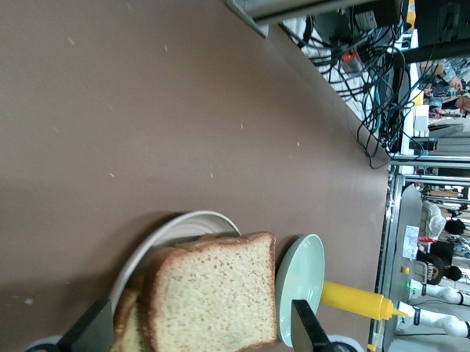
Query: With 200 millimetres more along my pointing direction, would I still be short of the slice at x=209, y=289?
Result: no
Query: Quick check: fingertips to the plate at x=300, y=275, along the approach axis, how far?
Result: Counting only the direction the gripper points, the plate at x=300, y=275 is ahead of the jaw tips by 391 millimetres.
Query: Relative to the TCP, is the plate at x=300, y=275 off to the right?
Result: yes
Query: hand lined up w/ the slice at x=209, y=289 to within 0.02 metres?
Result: no
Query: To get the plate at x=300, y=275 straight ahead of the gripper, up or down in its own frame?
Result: In the gripper's frame, the vertical direction toward the plate at x=300, y=275 is down.
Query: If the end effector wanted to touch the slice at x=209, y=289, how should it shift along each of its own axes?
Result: Using the gripper's own axes, the move from the fingertips to the slice at x=209, y=289 is 1 millimetre left, 34 millimetres down and 102 millimetres forward.
